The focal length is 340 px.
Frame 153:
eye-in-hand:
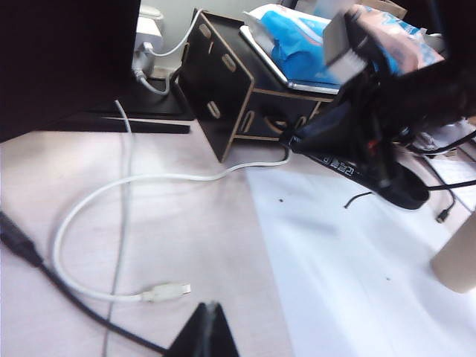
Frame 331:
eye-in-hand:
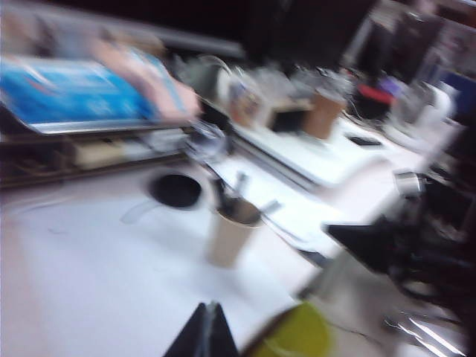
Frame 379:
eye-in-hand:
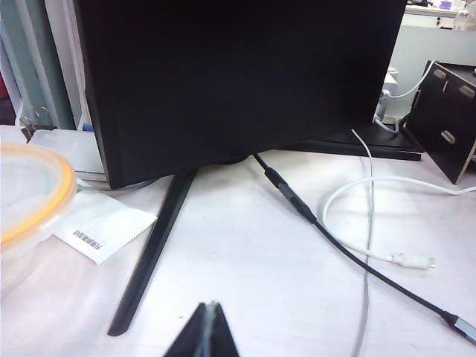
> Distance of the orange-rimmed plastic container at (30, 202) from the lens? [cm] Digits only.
24.2
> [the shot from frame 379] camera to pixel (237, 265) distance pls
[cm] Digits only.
30.2
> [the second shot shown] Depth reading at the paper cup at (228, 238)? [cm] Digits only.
47.9
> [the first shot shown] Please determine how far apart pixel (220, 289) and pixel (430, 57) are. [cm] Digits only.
45.2
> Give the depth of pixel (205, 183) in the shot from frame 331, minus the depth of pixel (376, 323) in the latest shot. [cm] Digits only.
45.2
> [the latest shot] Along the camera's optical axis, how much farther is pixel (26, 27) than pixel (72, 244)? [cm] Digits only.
5.4
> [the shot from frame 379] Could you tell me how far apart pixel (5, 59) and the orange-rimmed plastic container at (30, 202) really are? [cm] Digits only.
22.5
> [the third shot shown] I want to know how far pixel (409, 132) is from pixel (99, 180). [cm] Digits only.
49.7
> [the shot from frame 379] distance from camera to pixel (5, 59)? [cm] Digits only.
37.1
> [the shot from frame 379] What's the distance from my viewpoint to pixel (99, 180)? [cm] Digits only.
38.8
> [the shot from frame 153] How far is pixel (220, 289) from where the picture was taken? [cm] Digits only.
30.0
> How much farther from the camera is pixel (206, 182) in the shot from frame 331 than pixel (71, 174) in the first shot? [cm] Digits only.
38.2
